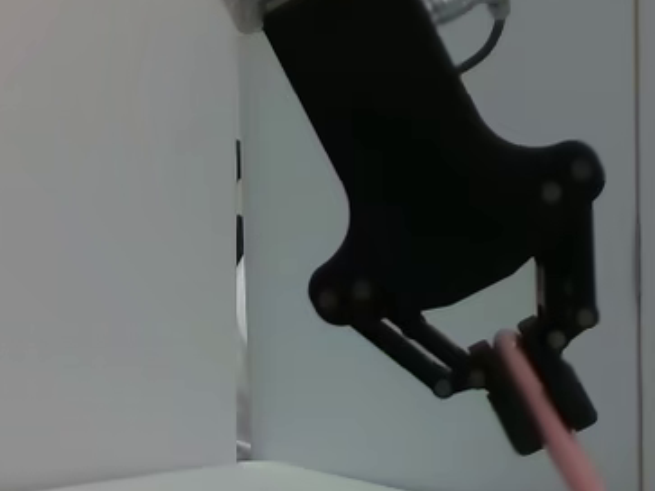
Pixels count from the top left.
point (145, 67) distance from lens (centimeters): 94
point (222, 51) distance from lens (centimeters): 99
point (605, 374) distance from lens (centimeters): 72
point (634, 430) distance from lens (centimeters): 70
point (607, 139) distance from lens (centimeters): 72
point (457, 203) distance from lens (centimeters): 32
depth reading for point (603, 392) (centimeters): 72
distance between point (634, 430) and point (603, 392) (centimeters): 3
